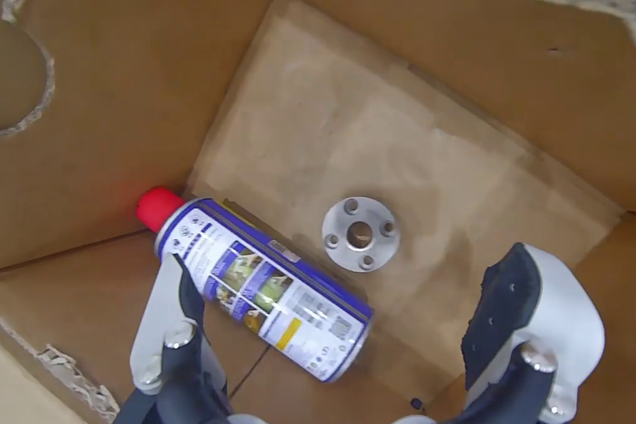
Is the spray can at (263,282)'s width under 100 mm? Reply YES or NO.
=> YES
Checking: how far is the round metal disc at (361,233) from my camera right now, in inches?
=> approximately 8.8 in
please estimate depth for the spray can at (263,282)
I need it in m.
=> approximately 0.203 m
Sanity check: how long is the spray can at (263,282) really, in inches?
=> approximately 7.8 in
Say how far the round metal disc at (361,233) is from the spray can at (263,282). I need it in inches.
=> approximately 3.0 in
